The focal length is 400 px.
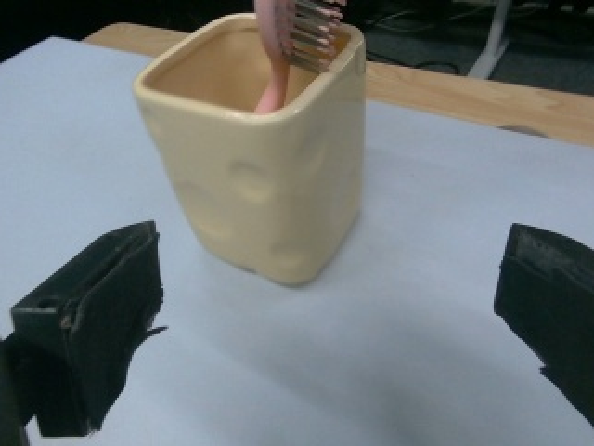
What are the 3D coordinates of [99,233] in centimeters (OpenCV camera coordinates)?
(-13.1, 0.7, 26.4)

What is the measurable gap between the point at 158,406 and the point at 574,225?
9.43 inches

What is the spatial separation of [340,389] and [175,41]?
46.1 centimetres

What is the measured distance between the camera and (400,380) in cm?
18.3

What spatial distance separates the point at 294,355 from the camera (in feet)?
0.642

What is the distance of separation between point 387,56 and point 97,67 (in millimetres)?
1408

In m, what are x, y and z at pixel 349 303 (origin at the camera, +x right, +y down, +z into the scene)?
(0.027, 0.042, 0.211)

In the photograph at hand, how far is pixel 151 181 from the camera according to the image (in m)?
0.294

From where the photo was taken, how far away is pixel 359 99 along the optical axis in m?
0.183

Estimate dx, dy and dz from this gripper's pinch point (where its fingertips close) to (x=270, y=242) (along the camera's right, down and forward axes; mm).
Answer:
(-18, 2, 73)

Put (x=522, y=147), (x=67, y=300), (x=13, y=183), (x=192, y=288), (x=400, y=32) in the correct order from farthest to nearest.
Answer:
(x=400, y=32), (x=13, y=183), (x=522, y=147), (x=192, y=288), (x=67, y=300)

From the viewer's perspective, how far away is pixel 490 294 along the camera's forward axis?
20.6cm

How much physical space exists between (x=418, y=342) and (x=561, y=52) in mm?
1720

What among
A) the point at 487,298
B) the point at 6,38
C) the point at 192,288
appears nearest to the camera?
the point at 487,298

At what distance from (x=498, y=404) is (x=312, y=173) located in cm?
12.5

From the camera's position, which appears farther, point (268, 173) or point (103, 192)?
point (103, 192)

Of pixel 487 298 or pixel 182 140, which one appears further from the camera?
pixel 487 298

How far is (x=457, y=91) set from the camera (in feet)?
1.186

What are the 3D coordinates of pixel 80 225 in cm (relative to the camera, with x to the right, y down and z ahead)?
(-14.7, 0.2, 27.0)

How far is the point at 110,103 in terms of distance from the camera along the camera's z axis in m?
0.376

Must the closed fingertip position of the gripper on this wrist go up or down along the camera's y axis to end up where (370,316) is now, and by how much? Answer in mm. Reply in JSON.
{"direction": "down", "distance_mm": 41}

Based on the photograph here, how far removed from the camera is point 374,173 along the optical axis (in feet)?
0.902

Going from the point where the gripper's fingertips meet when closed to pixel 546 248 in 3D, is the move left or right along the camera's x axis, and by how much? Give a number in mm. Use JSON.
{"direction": "right", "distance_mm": 42}

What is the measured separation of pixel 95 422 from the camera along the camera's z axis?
65 millimetres

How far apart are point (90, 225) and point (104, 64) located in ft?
0.820

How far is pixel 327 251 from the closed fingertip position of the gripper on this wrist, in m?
0.099

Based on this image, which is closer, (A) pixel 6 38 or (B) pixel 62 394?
(B) pixel 62 394
